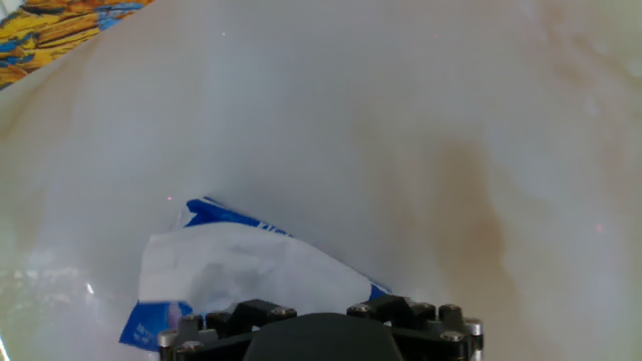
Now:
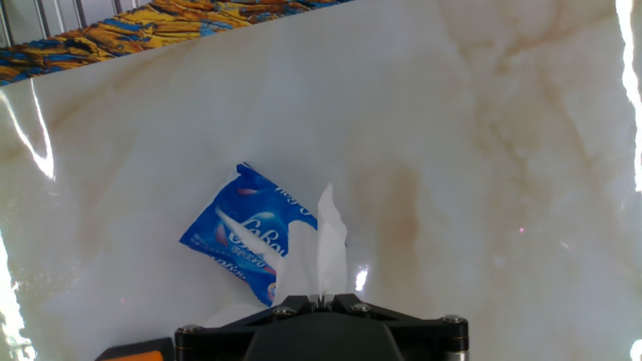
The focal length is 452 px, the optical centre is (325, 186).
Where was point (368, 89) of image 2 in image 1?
[361, 38]
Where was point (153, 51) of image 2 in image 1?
[41, 72]
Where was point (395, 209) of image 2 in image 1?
[453, 209]
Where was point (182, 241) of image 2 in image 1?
[123, 340]
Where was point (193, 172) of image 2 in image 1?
[133, 232]
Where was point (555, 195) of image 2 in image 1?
out of view
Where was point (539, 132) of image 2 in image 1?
out of view
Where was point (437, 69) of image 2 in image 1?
out of view
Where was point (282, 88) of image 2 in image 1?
[233, 72]
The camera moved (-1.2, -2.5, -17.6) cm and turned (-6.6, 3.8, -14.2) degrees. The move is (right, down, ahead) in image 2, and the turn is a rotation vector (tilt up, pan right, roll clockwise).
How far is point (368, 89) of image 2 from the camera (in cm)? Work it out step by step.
In image 1: (361, 38)
Lens distortion: small
With the camera's turn undone = (361, 38) rotated by (6.6, -3.8, 14.2) degrees = (375, -10)
Shift in y = -10 - 89 = -99 px
Pixels from centre = -10 - 186 = -196 px
Depth = (focal length × move down - pixels from centre × move ahead) / shift = (452 × (-2.5) - (-196) × (-17.6)) / (-99) = (-1130 - 3449.6) / (-99) = -4579.6 / (-99) = 46.3 cm
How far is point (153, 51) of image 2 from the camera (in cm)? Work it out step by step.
In image 1: (41, 72)
Lens distortion: small
With the camera's turn undone = (41, 72) rotated by (6.6, -3.8, 14.2) degrees = (30, -69)
Shift in x = 30 - 153 = -123 px
Pixels from centre = 30 - 325 = -295 px
Depth = (focal length × move right - pixels from centre × move ahead) / shift = (452 × (-1.2) - (-295) × (-17.6)) / (-123) = (-542.4 - 5192) / (-123) = -5734.4 / (-123) = 46.6 cm
